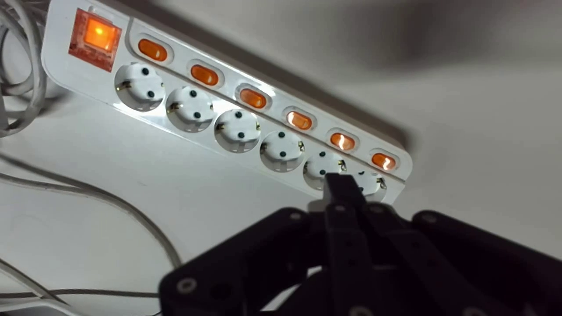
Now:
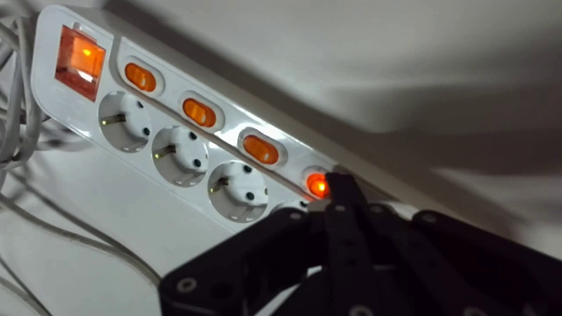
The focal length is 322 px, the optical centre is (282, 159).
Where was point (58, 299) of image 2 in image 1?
[27, 252]
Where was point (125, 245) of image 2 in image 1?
[99, 187]
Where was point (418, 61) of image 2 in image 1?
[321, 18]
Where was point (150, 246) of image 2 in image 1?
[124, 183]
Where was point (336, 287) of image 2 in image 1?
on the gripper
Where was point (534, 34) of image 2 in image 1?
[384, 0]
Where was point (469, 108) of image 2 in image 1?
[353, 49]
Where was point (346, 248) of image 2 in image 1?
on the gripper
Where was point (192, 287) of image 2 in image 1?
on the gripper
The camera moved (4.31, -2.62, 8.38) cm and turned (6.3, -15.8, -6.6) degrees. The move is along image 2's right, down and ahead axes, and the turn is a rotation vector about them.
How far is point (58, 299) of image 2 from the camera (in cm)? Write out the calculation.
In image 1: (27, 252)
Lens distortion: small
Without the rotation = (27, 252) rotated by (-6.3, 15.8, 6.6) degrees = (134, 252)
Parallax in x = 134 - 58 = 76 px
Pixels from centre = 134 - 282 = -148 px
Depth = (focal length * move right - pixels from centre * move ahead) / parallax = (322 * 4.31 - (-148) * 8.38) / 76 = (1387.82 - (-1240.24)) / 76 = 2628.06 / 76 = 34.6 cm
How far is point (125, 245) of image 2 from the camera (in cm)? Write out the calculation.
In image 1: (99, 187)
Lens distortion: small
Without the rotation = (99, 187) rotated by (-6.3, 15.8, 6.6) degrees = (198, 204)
Parallax in x = 198 - 125 = 73 px
Pixels from centre = 198 - 282 = -84 px
Depth = (focal length * move right - pixels from centre * move ahead) / parallax = (322 * 4.31 - (-84) * 8.38) / 73 = (1387.82 - (-703.92)) / 73 = 2091.74 / 73 = 28.7 cm
